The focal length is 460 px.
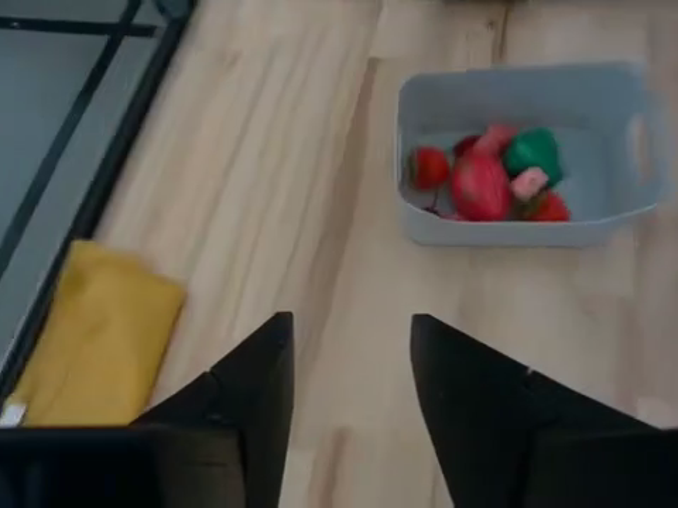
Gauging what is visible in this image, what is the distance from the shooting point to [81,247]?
1.436ft

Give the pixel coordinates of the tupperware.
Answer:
(520, 232)

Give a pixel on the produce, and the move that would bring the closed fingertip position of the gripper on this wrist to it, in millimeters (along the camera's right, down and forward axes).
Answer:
[486,178], offset (125, -86, 299)

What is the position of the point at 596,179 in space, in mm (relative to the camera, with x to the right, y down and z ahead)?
(236, -68, 432)

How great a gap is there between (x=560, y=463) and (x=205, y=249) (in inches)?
17.21

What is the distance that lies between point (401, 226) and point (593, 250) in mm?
168

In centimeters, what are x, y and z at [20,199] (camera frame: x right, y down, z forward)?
(-121.5, -20.8, 166.2)

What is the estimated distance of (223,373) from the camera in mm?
71

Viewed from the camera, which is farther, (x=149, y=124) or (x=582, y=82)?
(x=149, y=124)

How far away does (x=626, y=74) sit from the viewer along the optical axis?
1.295ft

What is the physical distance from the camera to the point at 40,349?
42.5 centimetres

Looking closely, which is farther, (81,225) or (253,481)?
(81,225)

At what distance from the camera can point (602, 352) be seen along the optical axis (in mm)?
381

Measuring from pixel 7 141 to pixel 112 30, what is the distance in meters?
0.66

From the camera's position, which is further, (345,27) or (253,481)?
(345,27)

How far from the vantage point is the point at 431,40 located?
0.53 m

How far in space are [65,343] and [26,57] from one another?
2.14 meters

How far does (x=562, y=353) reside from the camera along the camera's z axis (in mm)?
384

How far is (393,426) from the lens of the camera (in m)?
0.38
